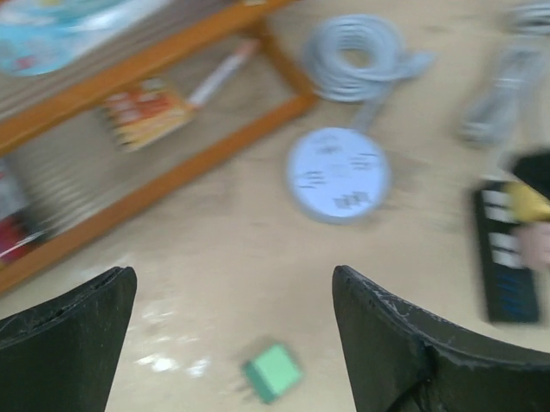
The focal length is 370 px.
Q1. Which way should the wrist camera pan, left or right, to bring the yellow plug to the middle of the image? Format: JSON
A1. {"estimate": "right"}

Q2. Suppose another picture is butted against this photo's right edge. Is the yellow plug nearer that shared border than the opposite edge? Format: JSON
A2. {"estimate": "yes"}

